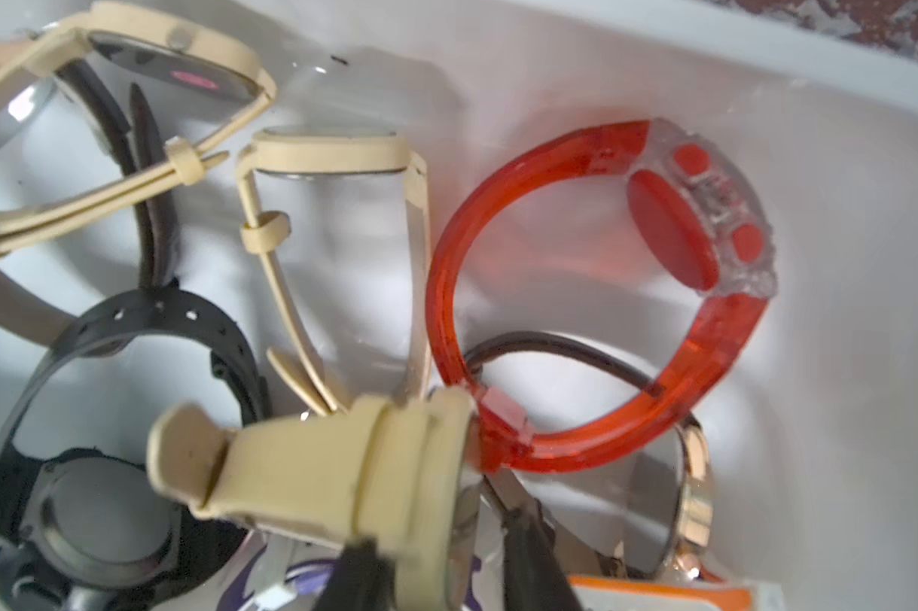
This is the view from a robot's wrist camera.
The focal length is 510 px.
shift to point the fingers at the beige watch at column 373, row 156:
0.015 m left and 0.057 m up
left or right from the fingertips to the cream rubbery watch at column 151, row 43:
Left
fingertips to the cream rubbery watch at column 151, row 43 along approach axis:
0.041 m
forward gripper travel left to the beige watch at column 373, row 156:
0.038 m
